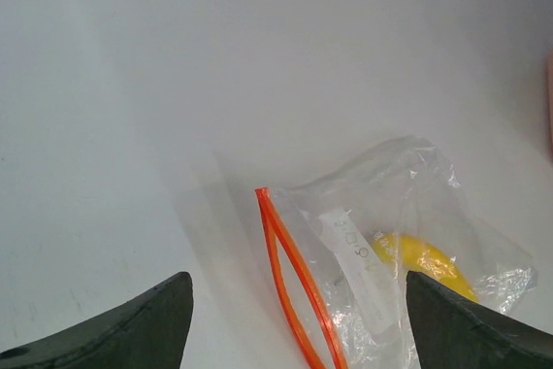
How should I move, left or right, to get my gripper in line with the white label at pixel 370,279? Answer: Right
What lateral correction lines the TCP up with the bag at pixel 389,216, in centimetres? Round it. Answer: Right: 10 centimetres
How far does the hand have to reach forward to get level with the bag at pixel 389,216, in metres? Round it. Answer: 0.20 metres
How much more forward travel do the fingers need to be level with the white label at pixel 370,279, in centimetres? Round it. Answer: 11 centimetres
